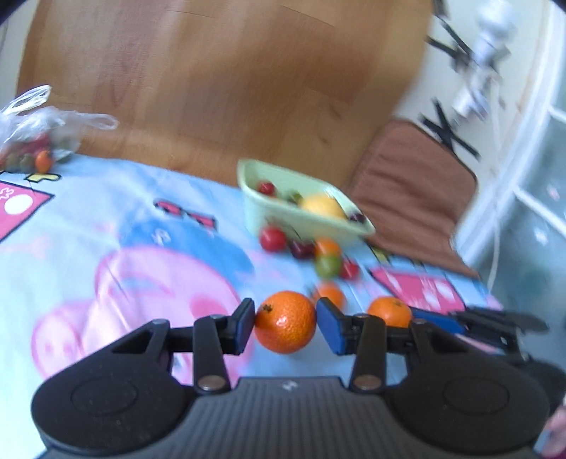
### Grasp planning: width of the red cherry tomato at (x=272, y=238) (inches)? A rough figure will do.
1 inch.

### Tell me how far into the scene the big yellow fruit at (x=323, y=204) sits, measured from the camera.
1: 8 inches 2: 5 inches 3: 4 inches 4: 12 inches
4

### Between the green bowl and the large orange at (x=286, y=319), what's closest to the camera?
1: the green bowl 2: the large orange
2

